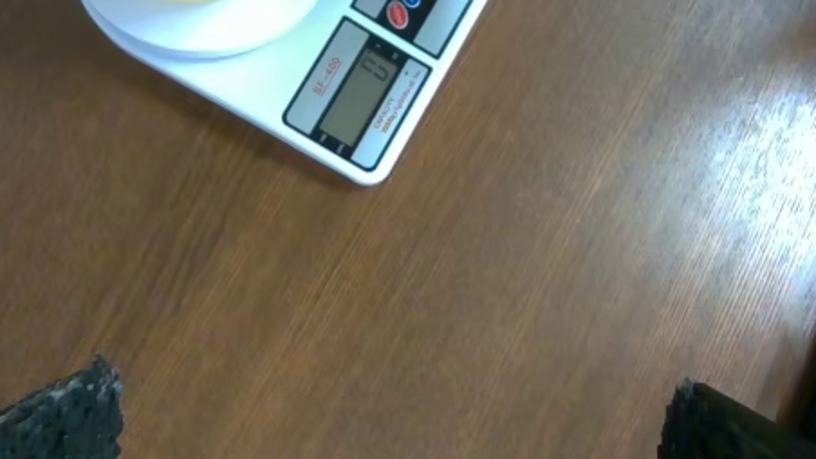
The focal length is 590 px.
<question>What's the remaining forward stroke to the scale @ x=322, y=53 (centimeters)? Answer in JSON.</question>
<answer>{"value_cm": 24.3}</answer>
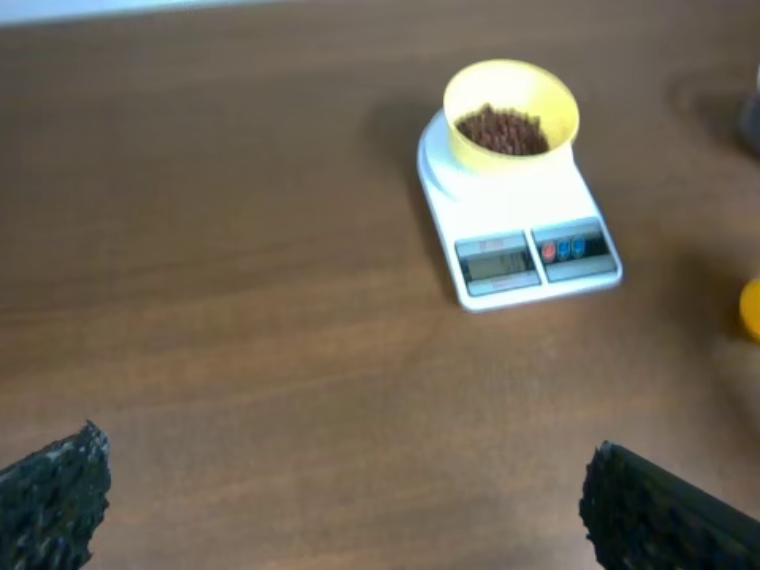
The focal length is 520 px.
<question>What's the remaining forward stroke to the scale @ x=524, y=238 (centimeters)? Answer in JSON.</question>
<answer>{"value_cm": 36.7}</answer>
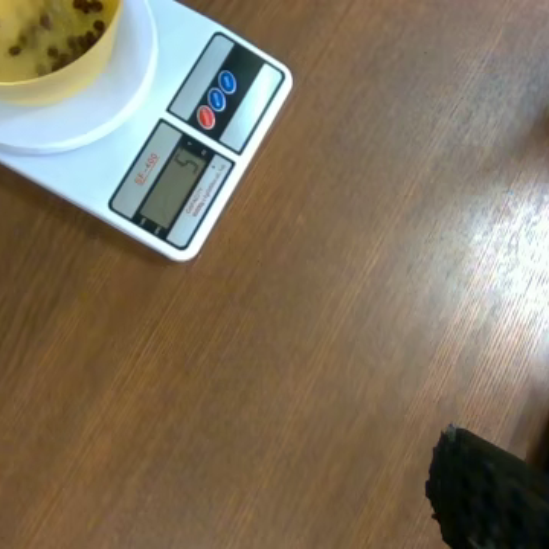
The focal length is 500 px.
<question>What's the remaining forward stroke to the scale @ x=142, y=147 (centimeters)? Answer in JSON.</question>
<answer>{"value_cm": 24.4}</answer>
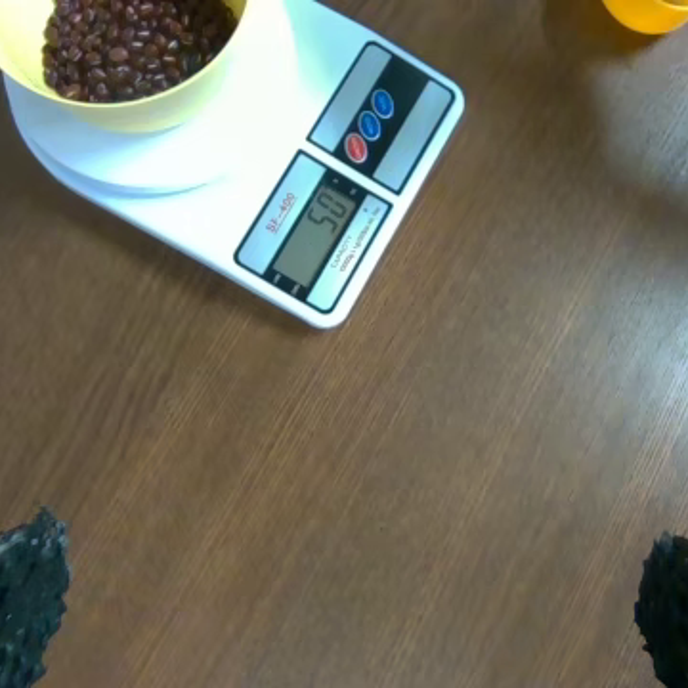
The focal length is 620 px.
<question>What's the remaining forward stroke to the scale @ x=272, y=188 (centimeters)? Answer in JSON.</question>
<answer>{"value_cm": 24.3}</answer>
